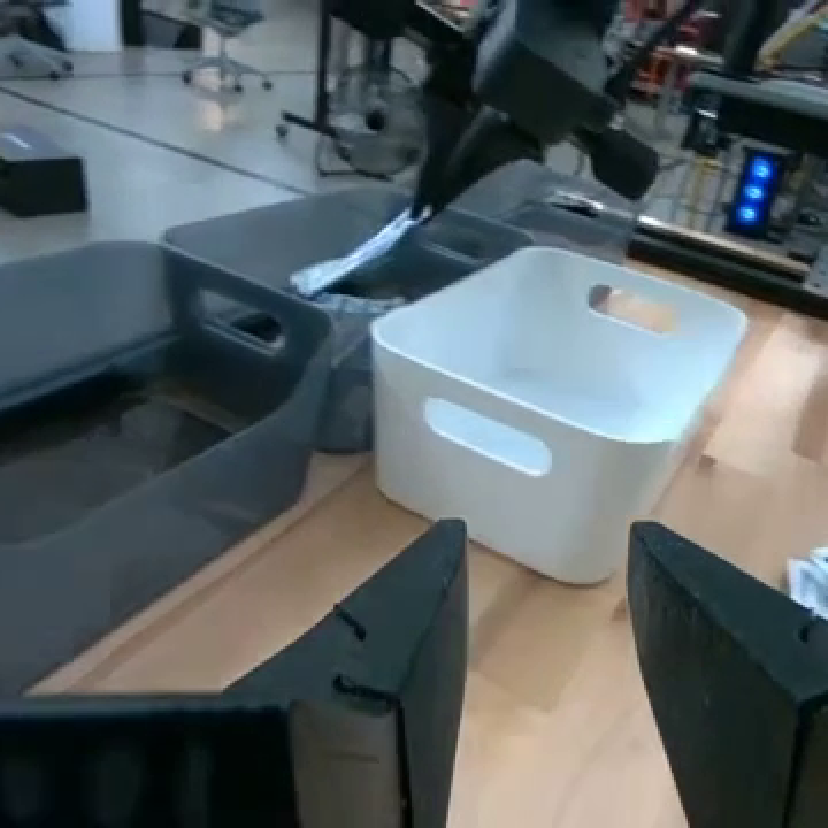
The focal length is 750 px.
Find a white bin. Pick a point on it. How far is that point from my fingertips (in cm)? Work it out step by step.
Where the fingertips would meet: at (554, 550), depth ~ 11.0 cm
White bin: at (537, 353), depth ~ 46.1 cm
Forward = object depth - fingertip depth = 46.1 - 11.0 = 35.1 cm
Right of the fingertips ~ 2.2 cm
Down from the fingertips ~ -6.1 cm
Straight-line distance = sqrt(forward**2 + right**2 + down**2) = sqrt(35.1**2 + 2.2**2 + (-6.1)**2) = 35.7 cm
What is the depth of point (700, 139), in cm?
107.3
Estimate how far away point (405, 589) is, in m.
0.081
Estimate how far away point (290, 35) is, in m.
4.492
